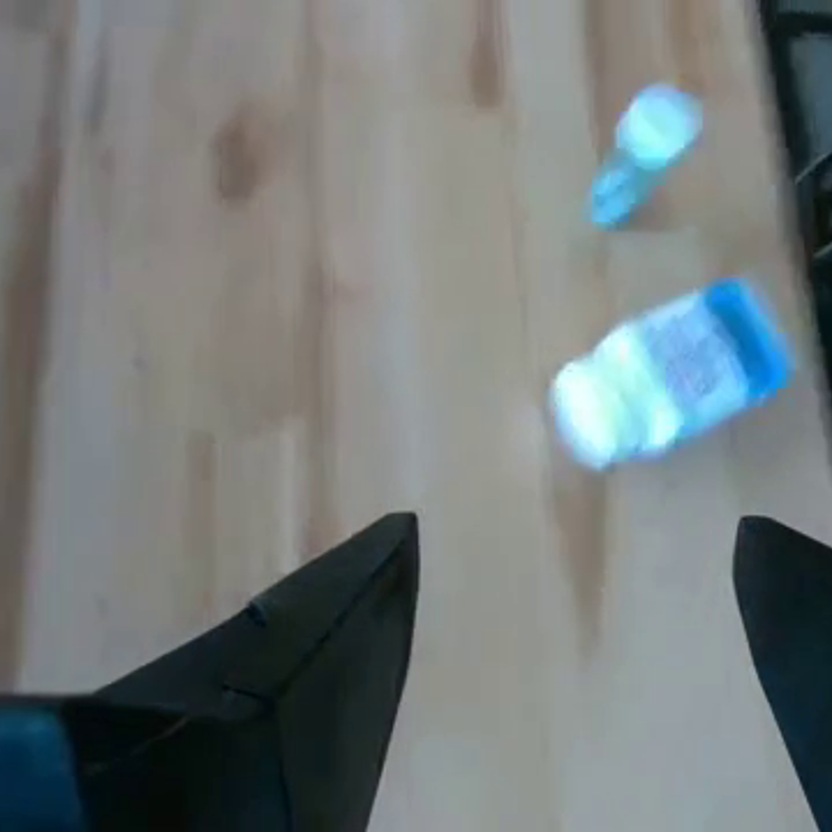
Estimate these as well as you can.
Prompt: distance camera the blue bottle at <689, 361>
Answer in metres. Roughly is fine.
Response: 0.28 metres

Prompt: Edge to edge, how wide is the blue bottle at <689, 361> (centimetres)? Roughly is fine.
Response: 5 centimetres

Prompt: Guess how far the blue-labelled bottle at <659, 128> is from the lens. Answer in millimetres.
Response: 279 millimetres

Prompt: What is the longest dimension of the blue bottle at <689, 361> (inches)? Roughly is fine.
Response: 4 inches

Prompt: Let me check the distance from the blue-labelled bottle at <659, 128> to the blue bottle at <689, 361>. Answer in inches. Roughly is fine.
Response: 3 inches

